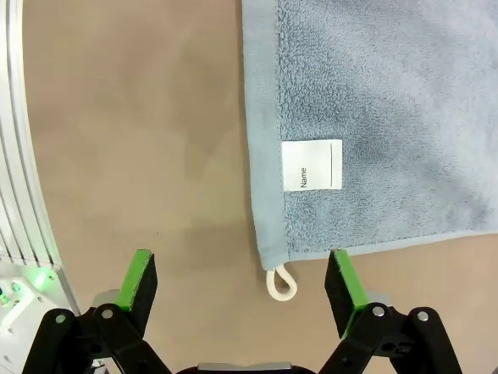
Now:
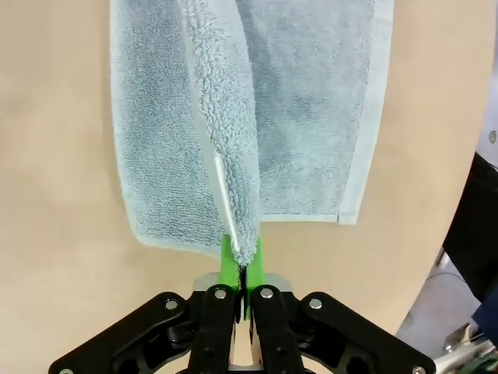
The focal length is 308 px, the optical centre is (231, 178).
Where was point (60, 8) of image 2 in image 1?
[404, 3]
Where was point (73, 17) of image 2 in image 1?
[419, 19]
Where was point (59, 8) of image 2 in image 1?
[403, 4]
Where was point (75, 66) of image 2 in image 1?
[420, 75]
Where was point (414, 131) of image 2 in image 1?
out of view
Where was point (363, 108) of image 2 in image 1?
out of view
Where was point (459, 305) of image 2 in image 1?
out of view
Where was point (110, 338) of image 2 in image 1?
on the gripper
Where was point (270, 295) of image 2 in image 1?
on the gripper
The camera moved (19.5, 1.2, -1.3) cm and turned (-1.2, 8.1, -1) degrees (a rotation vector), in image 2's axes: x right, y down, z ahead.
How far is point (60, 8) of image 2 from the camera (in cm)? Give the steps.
In image 1: (404, 3)
Lens distortion: too large to triangulate
Estimated depth ~ 16.0 cm
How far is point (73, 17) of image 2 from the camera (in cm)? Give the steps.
In image 1: (419, 19)
Lens distortion: too large to triangulate
Estimated depth ~ 16.5 cm
